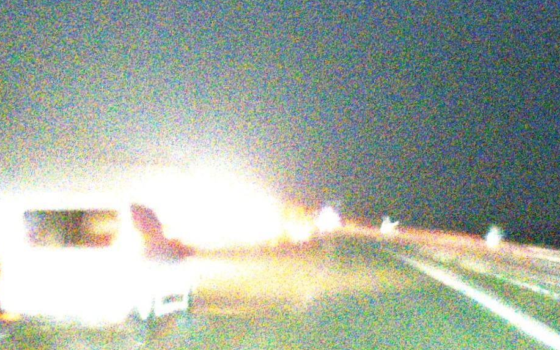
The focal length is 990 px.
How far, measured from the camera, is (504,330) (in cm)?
1395

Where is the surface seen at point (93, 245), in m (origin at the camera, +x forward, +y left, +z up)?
(11.02, 2.02, -0.74)

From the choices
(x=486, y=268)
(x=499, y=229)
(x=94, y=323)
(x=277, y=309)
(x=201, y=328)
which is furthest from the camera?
(x=486, y=268)

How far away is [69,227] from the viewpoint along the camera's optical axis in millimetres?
10997

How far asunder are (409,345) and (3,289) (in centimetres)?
478

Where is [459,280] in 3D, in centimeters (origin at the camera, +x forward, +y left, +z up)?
(2552, -470, -263)

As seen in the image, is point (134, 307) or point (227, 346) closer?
point (134, 307)

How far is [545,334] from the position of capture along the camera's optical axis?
13.7 metres

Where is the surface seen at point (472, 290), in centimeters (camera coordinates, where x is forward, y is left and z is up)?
(2257, -447, -256)

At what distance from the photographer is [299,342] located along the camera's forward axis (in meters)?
12.4

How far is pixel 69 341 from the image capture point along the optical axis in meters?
10.8

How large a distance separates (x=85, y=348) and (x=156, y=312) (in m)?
2.37

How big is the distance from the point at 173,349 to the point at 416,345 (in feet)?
9.92

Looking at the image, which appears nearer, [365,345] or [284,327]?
[365,345]

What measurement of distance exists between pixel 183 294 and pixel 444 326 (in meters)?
3.87

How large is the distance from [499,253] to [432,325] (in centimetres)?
1104

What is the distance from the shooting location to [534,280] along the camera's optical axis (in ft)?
68.9

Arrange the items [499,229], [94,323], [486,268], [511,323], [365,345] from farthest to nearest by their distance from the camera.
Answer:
[486,268] → [499,229] → [511,323] → [365,345] → [94,323]

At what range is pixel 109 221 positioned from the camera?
11.2m

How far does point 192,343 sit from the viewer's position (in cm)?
1241

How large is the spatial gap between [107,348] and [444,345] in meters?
4.24

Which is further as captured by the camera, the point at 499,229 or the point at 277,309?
the point at 499,229

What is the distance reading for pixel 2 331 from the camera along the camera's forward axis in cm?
1090
